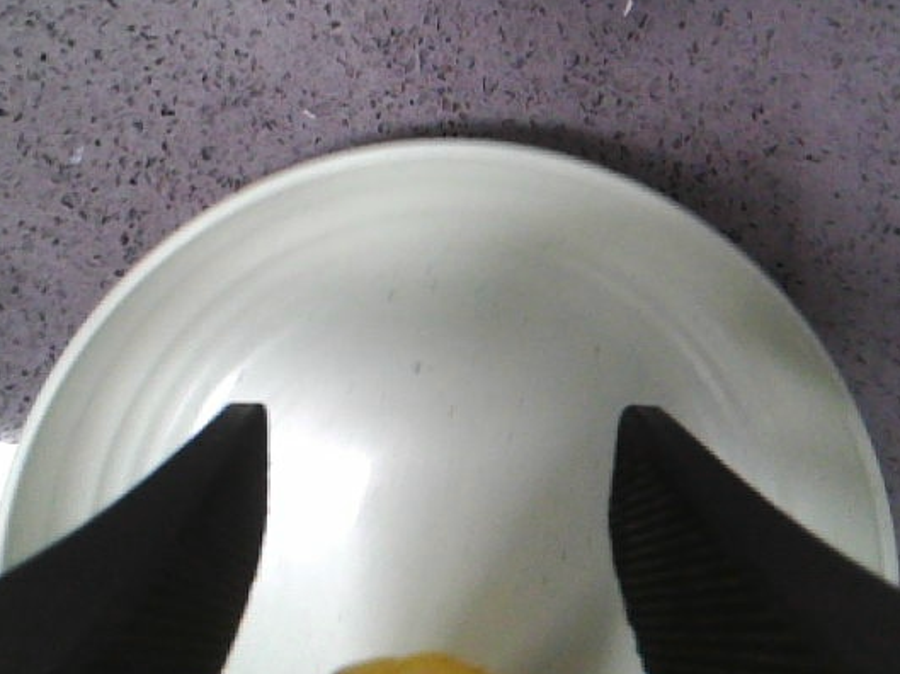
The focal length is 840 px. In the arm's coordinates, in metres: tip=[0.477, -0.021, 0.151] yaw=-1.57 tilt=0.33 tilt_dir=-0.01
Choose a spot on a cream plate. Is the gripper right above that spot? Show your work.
Cream plate: pixel (444, 315)
Going straight down, the gripper lands at: (439, 366)
Gap right in the image ≈ 0.001 m
Gap up in the image ≈ 0.013 m
Image right, in the arm's axes = (cos(yaw), sin(yaw)) = (cos(-1.57), sin(-1.57)) = (0.001, -1.000)
Image up, in the arm's axes = (-sin(yaw), cos(yaw)) = (1.000, 0.001)
Move = gap right · image right + gap up · image up = 0.001 · (0.001, -1.000) + 0.013 · (1.000, 0.001) = (0.013, -0.001) m
New position = tip + move = (0.477, -0.021) + (0.013, -0.001) = (0.490, -0.022) m
Length of the move = √(0.013² + (-0.001)²) = 0.013 m
Lined up (within 0.02 m)? 0.013 < 0.02, so yes
